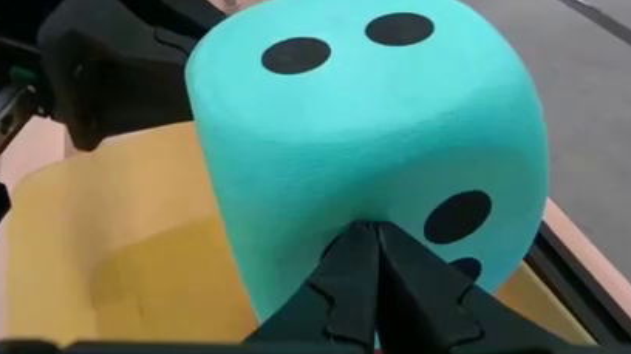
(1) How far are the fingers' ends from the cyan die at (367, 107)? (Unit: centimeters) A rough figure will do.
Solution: 3 centimeters.
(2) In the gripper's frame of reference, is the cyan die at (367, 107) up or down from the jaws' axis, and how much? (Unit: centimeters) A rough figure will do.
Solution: 3 centimeters up.
